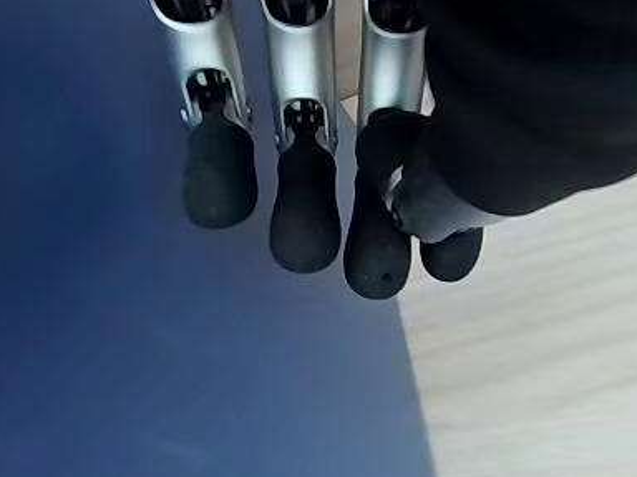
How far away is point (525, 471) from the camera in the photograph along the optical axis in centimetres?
22.9

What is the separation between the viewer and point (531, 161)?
0.068 m

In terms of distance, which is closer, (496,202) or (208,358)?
(496,202)

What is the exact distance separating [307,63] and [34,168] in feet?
0.195

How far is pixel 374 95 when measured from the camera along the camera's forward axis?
12.1cm

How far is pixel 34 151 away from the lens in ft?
0.332

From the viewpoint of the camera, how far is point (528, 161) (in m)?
0.068

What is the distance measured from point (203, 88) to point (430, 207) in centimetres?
5.6

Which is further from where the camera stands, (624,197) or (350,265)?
(624,197)

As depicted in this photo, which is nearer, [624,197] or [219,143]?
[219,143]

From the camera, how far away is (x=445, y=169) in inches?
3.17

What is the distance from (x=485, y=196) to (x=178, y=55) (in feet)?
0.230

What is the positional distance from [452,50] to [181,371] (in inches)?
3.35

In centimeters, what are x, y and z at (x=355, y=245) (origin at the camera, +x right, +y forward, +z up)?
(0.8, 11.5, -0.2)

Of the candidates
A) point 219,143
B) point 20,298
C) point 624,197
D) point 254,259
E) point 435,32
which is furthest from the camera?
point 624,197

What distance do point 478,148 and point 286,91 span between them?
0.207 feet

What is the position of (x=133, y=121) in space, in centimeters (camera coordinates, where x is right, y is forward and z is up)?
(-4.2, 12.3, 2.6)

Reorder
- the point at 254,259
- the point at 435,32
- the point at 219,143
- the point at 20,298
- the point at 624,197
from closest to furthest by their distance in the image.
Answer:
the point at 435,32 → the point at 20,298 → the point at 219,143 → the point at 254,259 → the point at 624,197

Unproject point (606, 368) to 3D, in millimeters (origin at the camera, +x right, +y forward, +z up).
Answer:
(128, 224, -58)

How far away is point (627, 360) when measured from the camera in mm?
222

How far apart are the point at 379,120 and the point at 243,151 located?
0.031 m

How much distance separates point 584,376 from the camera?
22.6 centimetres

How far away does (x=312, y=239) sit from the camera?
0.378 feet
